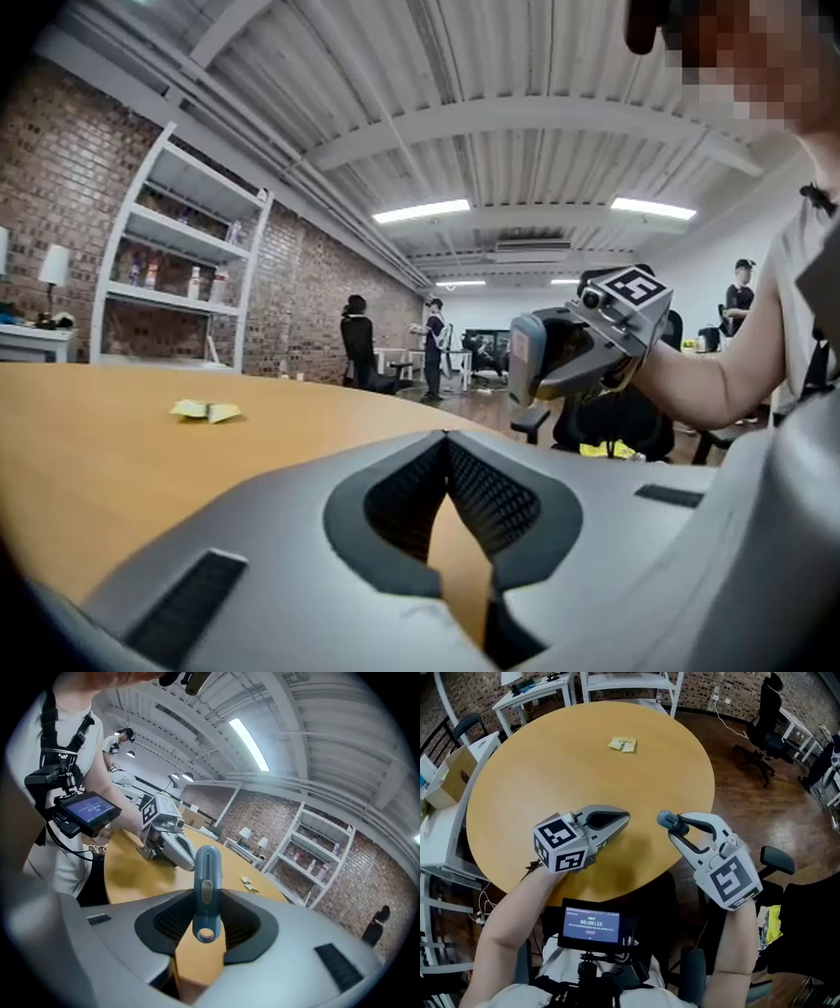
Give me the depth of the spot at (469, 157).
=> approx. 192 cm
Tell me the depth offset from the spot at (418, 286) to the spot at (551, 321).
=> approx. -509 cm
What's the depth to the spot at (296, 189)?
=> approx. 210 cm
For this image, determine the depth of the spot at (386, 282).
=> approx. 440 cm
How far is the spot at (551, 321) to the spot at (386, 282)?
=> approx. 442 cm
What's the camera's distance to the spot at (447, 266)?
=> approx. 460 cm
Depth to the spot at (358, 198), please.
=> approx. 277 cm
